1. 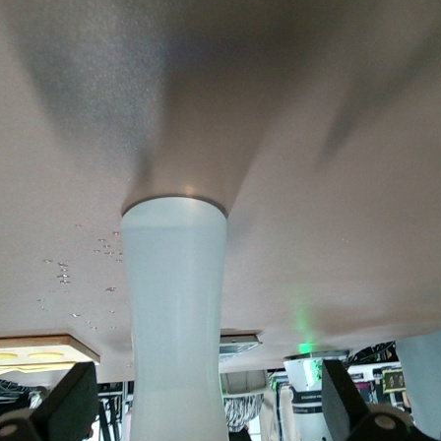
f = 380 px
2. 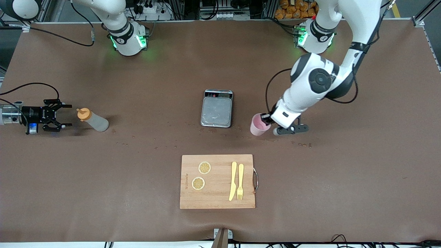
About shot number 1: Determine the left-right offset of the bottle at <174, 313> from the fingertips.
Compared with the fingertips, the bottle at <174, 313> sits off to the side by 0.024m left.
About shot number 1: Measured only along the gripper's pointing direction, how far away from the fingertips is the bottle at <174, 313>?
The approach depth from the fingertips to the bottle at <174, 313> is about 0.056m.
